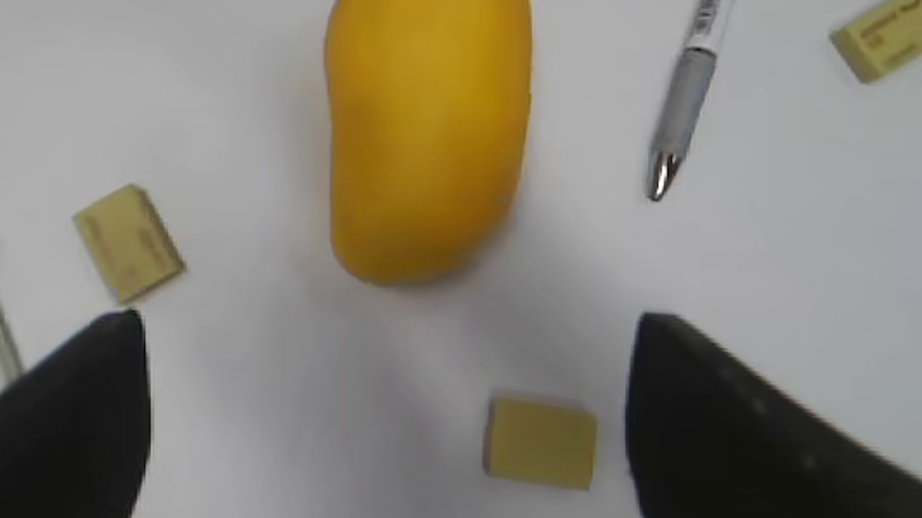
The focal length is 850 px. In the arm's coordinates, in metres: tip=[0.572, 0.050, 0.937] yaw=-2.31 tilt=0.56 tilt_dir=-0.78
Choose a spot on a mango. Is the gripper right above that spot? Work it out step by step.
Mango: pixel (427, 97)
Where the gripper would land: (361, 337)
Error right in the image: about 0.017 m
Error up in the image: about 0.066 m
Image right, in the arm's axes = (cos(yaw), sin(yaw)) = (cos(-2.31), sin(-2.31)) = (-0.674, -0.739)
Image up, in the arm's axes = (-sin(yaw), cos(yaw)) = (0.739, -0.674)
Move = error right * image right + error up * image up = 0.017 * (-0.674, -0.739) + 0.066 * (0.739, -0.674) = (0.037, -0.057) m
Target = tip + move = (0.572, 0.050) + (0.037, -0.057) = (0.609, -0.007) m
Length of the move = sqrt(0.037^2 + (-0.057)^2) = 0.068 m
Lined up (within 0.02 m)? 0.068 >= 0.02, so no
